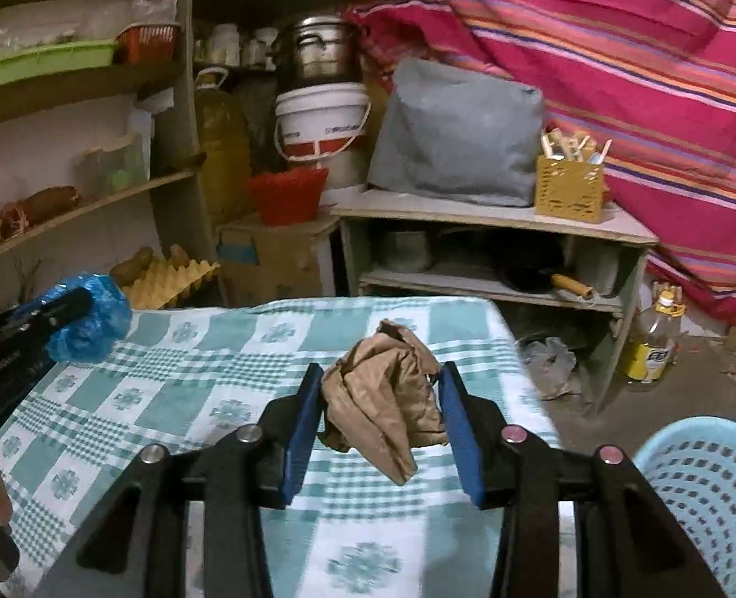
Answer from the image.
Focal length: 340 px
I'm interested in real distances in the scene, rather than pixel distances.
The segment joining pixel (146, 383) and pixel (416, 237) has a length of 717 mm.
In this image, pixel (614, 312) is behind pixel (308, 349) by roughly 240 mm.
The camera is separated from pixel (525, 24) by 662 mm.
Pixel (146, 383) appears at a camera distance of 368 mm.
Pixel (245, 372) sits 386 mm from the camera.
